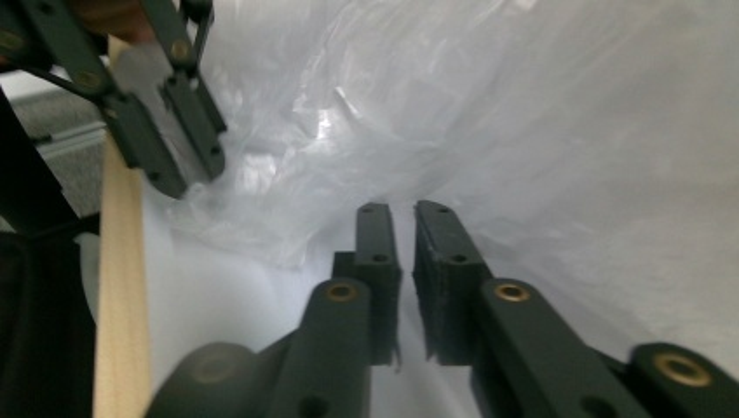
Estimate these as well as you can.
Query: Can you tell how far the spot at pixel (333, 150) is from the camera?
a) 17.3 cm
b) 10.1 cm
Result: a
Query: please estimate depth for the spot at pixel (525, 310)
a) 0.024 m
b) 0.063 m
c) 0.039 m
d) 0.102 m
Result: b
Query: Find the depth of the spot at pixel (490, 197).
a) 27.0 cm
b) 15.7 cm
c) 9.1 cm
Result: b
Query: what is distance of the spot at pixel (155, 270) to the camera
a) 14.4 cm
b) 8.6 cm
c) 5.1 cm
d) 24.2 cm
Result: a
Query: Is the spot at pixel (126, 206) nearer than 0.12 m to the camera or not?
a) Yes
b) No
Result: b
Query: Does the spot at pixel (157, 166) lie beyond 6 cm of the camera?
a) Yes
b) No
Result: a
